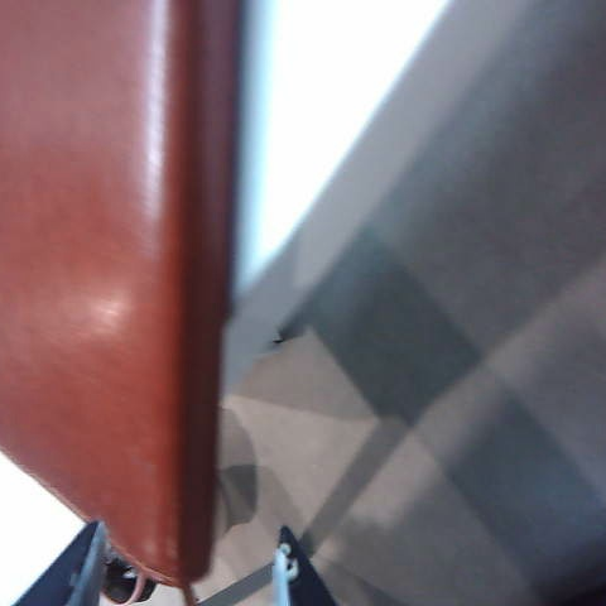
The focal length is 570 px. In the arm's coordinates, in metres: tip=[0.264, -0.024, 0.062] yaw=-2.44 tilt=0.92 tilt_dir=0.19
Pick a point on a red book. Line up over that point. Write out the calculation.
Red book: pixel (82, 253)
Where the gripper would land: (253, 497)
Gap right in the picture: about -0.060 m
Gap up in the picture: about 0.041 m
Picture right, in the arm's axes = (cos(yaw), sin(yaw)) = (cos(-2.44), sin(-2.44)) = (-0.764, -0.645)
Picture up, in the arm's axes = (-sin(yaw), cos(yaw)) = (0.645, -0.764)
Move = gap right * picture right + gap up * picture up = -0.060 * (-0.764, -0.645) + 0.041 * (0.645, -0.764) = (0.072, 0.007) m
Target = tip + move = (0.264, -0.024) + (0.072, 0.007) = (0.336, -0.017) m
Length of the move = sqrt(0.072^2 + 0.007^2) = 0.072 m
Lined up before the move (within 0.02 m)? 0.072 >= 0.02, so no
